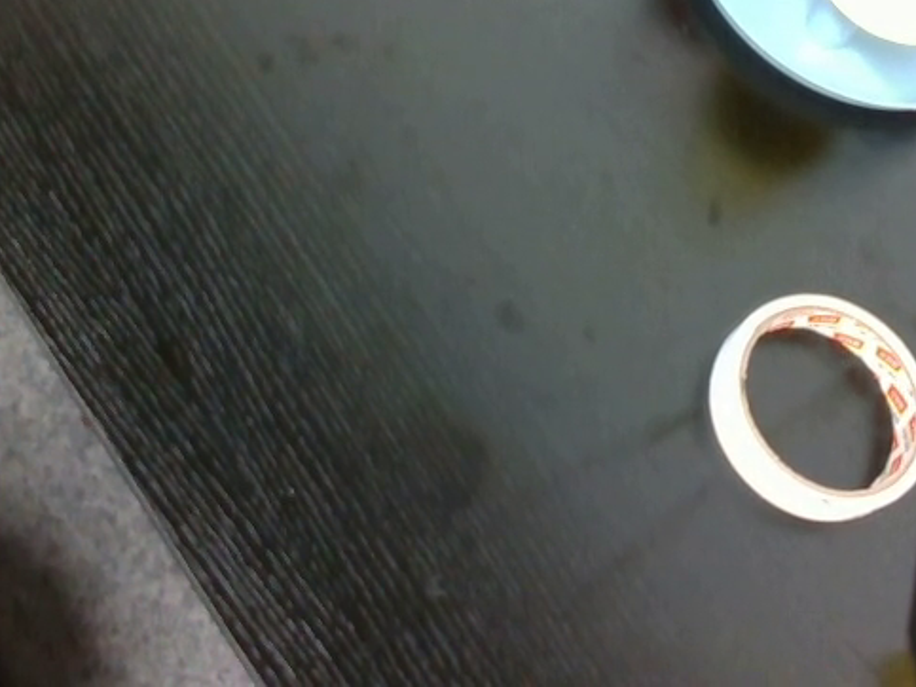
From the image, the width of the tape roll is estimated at nine centimetres.
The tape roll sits forty-nine centimetres from the camera.
